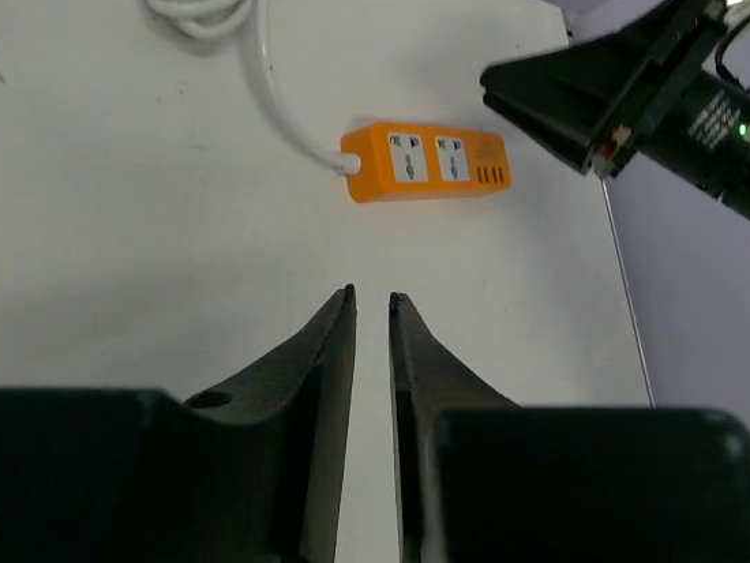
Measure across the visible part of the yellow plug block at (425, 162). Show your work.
True size ~ 5.3 cm
Endpoints: (424, 125), (427, 198)
Size in pixels = sqrt((427 - 424)**2 + (198 - 125)**2) = 73 px
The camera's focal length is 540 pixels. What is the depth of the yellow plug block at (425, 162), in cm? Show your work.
Depth = focal length * true size / size in pixels = 540 * 5.3 / 73 = 39.2 cm
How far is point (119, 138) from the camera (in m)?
0.26
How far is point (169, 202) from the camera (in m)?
0.27
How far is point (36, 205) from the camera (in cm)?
23.1
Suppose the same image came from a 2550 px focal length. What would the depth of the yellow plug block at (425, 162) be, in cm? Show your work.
Depth = focal length * true size / size in pixels = 2550 * 5.3 / 73 = 185.1 cm
